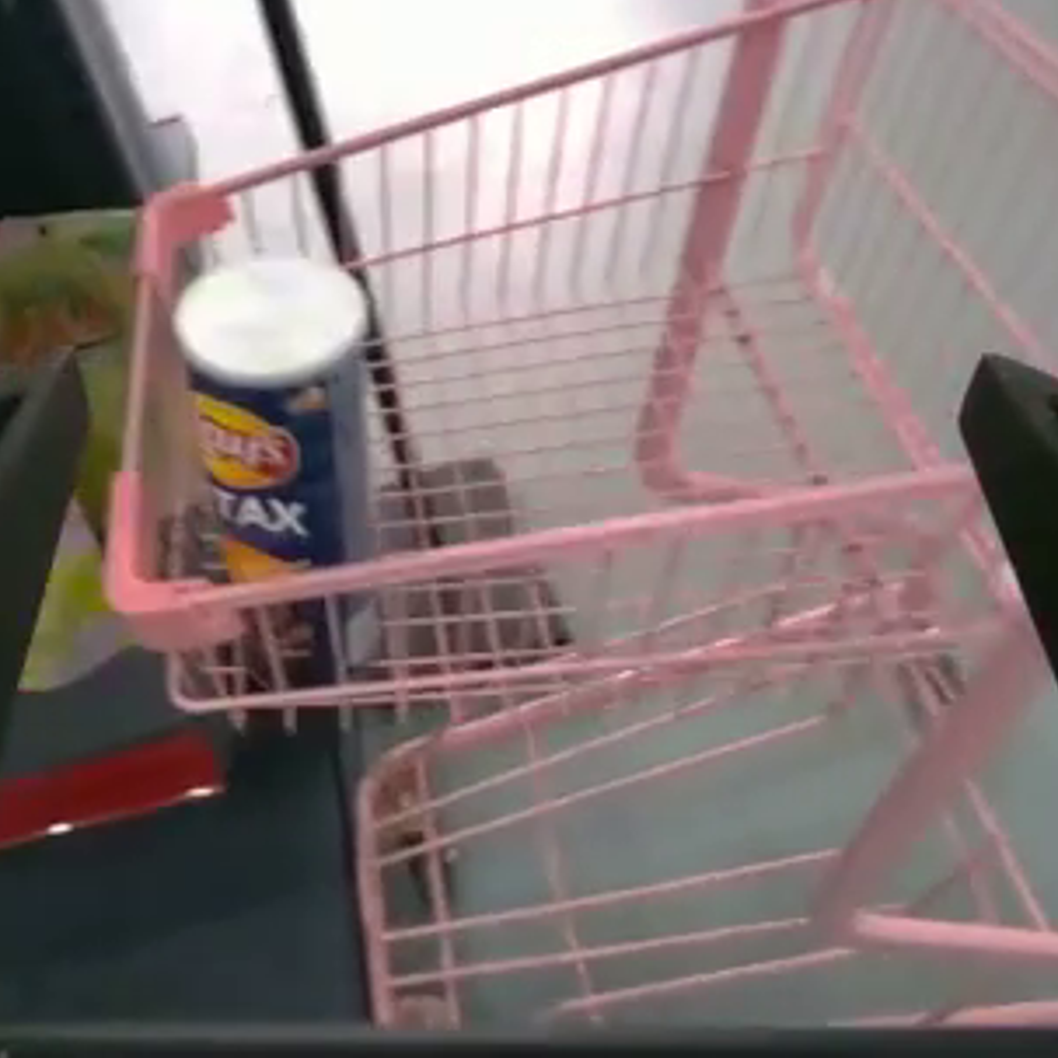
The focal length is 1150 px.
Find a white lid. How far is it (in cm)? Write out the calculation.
Location: (270, 319)
Edge pixels: (176, 322), (364, 322)
Apparent size = 364 - 176 = 188 px
Physical size ≈ 6.8 cm
Distance from the camera = focal length * physical size / apparent size = 1150 * 6.8 / 188 = 41.6 cm
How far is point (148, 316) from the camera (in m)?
0.585
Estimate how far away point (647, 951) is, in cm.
102.7
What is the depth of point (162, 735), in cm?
66.6
